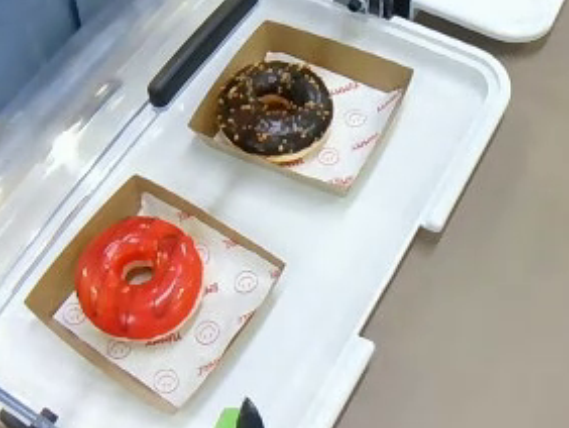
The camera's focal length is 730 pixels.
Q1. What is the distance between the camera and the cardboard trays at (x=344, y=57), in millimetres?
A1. 608 millimetres

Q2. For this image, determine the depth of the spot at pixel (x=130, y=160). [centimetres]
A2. 58.9 centimetres

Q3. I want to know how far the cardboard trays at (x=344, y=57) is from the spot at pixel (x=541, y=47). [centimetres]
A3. 19.0 centimetres

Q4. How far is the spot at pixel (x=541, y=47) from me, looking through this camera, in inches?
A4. 25.0 inches

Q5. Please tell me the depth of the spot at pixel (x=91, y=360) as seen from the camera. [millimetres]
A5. 485 millimetres

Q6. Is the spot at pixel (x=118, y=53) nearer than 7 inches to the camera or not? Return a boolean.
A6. false

